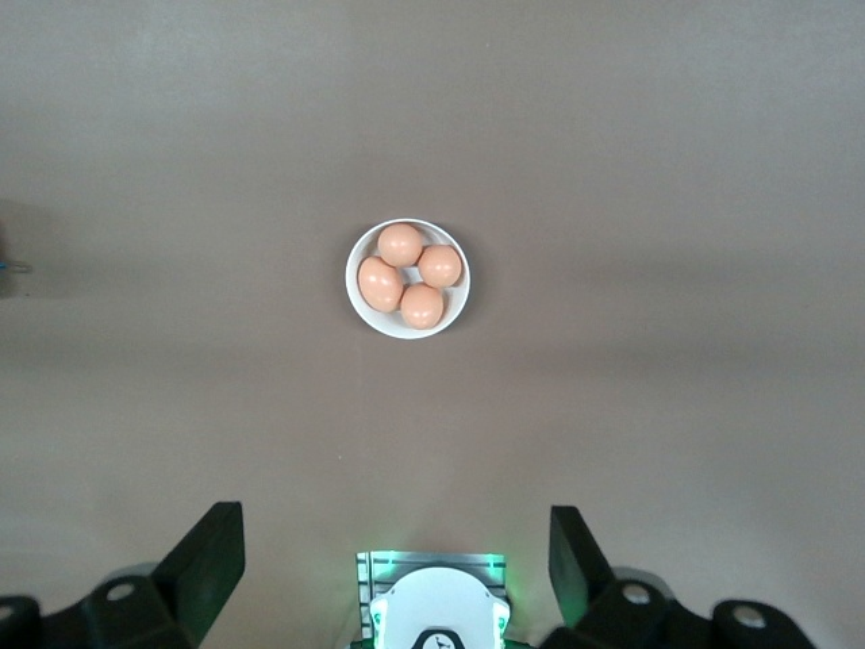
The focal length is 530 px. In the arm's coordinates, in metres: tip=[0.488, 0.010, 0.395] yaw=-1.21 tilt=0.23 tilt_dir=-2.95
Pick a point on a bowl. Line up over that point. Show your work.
Bowl: at (392, 325)
Where the gripper would land: (434, 267)
Error right in the image ≈ -0.043 m
Error up in the image ≈ -0.062 m
Image right, in the arm's axes = (cos(yaw), sin(yaw)) = (cos(-1.21), sin(-1.21)) = (0.353, -0.936)
Image up, in the arm's axes = (-sin(yaw), cos(yaw)) = (0.936, 0.353)
Move = error right × image right + error up × image up = -0.043 × (0.353, -0.936) + (-0.062) × (0.936, 0.353) = (-0.073, 0.018) m
New position = tip + move = (0.488, 0.010) + (-0.073, 0.018) = (0.415, 0.028) m
Length of the move = √((-0.073)² + 0.018²) = 0.075 m
Lined up already (within 0.02 m)? 0.075 ≥ 0.02, so no
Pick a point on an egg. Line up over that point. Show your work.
Egg: at (380, 283)
Where the gripper would land: (434, 267)
Error right in the image ≈ -0.053 m
Error up in the image ≈ -0.018 m
Image right, in the arm's axes = (cos(yaw), sin(yaw)) = (cos(-1.21), sin(-1.21)) = (0.353, -0.936)
Image up, in the arm's axes = (-sin(yaw), cos(yaw)) = (0.936, 0.353)
Move = error right × image right + error up × image up = -0.053 × (0.353, -0.936) + (-0.018) × (0.936, 0.353) = (-0.036, 0.043) m
New position = tip + move = (0.488, 0.010) + (-0.036, 0.043) = (0.452, 0.053) m
Length of the move = √((-0.036)² + 0.043²) = 0.056 m
Lined up already (within 0.02 m)? 0.056 ≥ 0.02, so no
